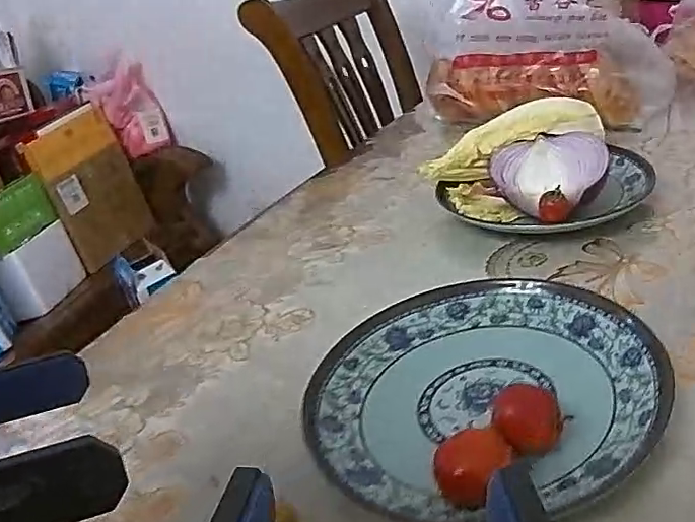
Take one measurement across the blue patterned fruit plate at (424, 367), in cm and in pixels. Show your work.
Real span: about 17.3 cm
Edge pixels: (311, 447), (668, 359)
Span in pixels = sqrt((668 - 311)^2 + (447 - 359)^2) = 368 px
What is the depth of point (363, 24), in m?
1.09
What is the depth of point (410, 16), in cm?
126.8
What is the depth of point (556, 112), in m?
0.46
